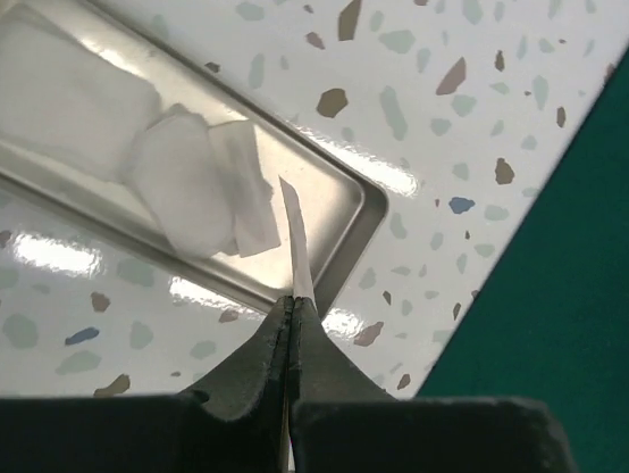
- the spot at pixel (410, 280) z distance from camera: 28.5 cm
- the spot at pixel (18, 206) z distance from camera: 20.2 cm
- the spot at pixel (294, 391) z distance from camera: 7.6 cm
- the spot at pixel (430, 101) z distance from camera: 26.1 cm
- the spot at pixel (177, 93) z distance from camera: 21.3 cm
